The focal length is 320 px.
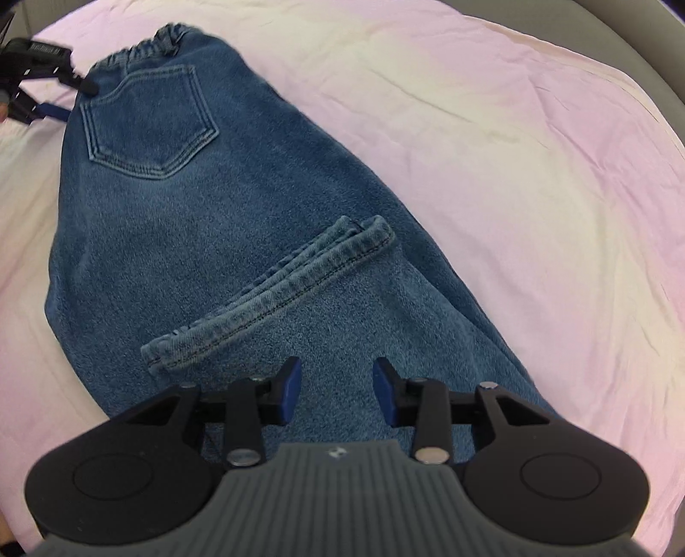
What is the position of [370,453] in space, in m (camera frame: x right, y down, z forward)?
(0.006, 0.032, 0.058)

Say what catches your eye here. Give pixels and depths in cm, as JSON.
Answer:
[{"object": "leg hems", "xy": [274, 300], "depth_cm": 19.1}]

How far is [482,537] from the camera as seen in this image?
0.118ft

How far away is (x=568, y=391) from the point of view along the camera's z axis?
209 millimetres

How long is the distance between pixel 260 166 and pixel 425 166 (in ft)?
0.476

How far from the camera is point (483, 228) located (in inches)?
9.92

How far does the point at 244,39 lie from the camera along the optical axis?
31.9cm

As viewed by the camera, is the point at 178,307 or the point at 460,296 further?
the point at 460,296

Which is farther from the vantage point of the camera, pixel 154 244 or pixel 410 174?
pixel 410 174

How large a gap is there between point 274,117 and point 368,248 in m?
0.159

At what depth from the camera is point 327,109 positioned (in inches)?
11.00

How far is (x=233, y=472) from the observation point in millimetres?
51

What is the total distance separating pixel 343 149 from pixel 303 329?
0.158 m

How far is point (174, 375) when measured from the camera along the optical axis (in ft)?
0.532

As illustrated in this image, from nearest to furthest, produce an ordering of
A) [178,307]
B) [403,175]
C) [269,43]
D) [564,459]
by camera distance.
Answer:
[564,459], [178,307], [403,175], [269,43]

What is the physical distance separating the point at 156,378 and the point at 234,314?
0.062m

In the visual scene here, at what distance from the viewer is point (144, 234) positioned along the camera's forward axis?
0.614 ft

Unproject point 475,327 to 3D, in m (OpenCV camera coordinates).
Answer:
(0.096, 0.025, 0.210)
